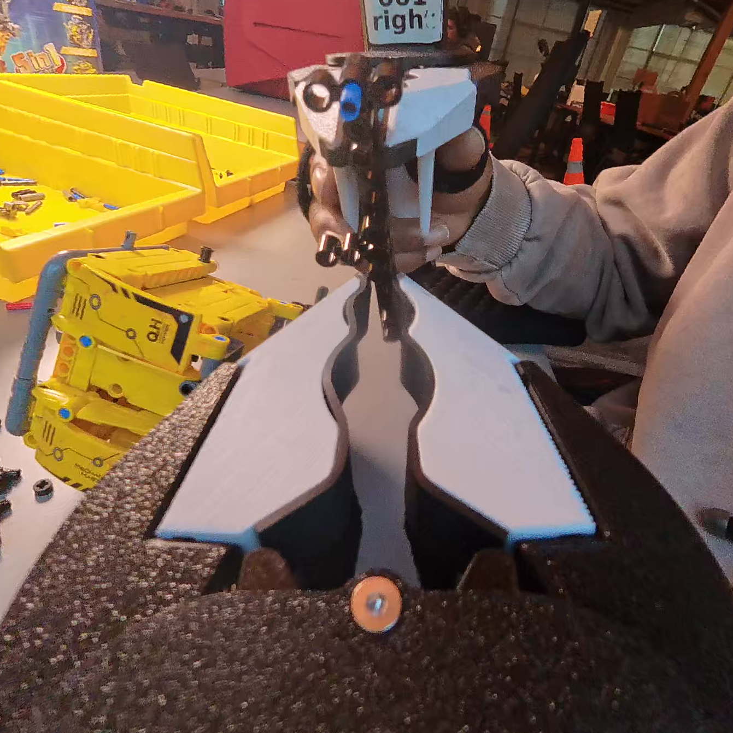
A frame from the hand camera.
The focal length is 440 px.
Compare the depth of point (233, 235) and point (63, 503). Which is farther?
point (233, 235)
Compare the depth of point (613, 392) and point (326, 236). Which is farther?
point (613, 392)
Compare the depth of point (382, 160) and point (447, 563). Which is farther?
point (447, 563)
Check whether the distance from the camera to point (11, 461) exceeds 37 cm.
no
